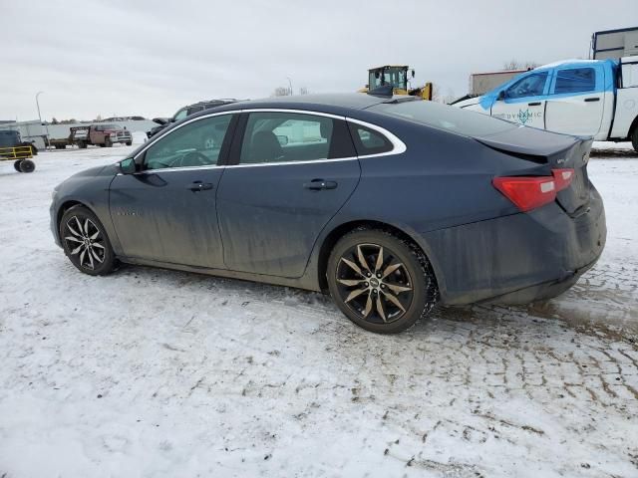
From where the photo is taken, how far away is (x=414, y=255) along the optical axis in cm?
280

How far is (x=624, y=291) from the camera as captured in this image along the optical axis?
3475 millimetres

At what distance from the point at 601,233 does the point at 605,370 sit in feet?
2.94

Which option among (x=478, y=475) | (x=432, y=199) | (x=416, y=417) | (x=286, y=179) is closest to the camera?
(x=478, y=475)

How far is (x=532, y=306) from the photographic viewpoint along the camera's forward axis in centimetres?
334

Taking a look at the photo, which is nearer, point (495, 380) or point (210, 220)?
point (495, 380)

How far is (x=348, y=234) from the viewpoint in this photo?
299 cm

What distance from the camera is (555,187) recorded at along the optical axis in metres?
2.59

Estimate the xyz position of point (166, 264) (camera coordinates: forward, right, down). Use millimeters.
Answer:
(3947, -1292, 216)

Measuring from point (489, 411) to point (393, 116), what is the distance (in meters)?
1.83

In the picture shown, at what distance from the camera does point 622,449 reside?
77.7 inches

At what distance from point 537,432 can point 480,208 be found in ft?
3.76

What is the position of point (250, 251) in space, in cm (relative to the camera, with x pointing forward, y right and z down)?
(341, -50, 9)

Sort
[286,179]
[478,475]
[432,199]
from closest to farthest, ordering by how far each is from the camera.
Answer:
[478,475] < [432,199] < [286,179]

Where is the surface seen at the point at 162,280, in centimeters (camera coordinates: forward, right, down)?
(426, -143, 38)

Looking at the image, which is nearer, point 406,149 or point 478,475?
point 478,475

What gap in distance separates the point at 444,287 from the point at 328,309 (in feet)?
3.37

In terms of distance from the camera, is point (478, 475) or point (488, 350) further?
point (488, 350)

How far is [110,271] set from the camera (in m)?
4.38

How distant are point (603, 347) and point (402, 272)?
1258mm

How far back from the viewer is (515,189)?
2502mm

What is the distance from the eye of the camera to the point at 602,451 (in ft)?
6.48

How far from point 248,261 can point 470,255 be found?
1598mm
